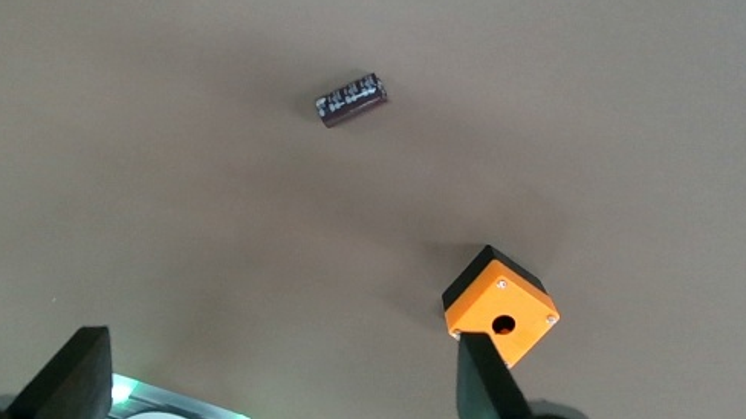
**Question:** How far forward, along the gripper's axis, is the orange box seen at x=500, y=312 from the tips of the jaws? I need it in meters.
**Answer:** Only counting the approach direction, the orange box seen at x=500, y=312 is forward of the fingertip plane by 0.362 m.

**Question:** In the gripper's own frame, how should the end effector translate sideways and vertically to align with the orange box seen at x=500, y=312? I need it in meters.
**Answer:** In the gripper's own frame, pointing the fingers straight at the orange box seen at x=500, y=312 calls for a shift of 0.171 m right and 0.150 m down.

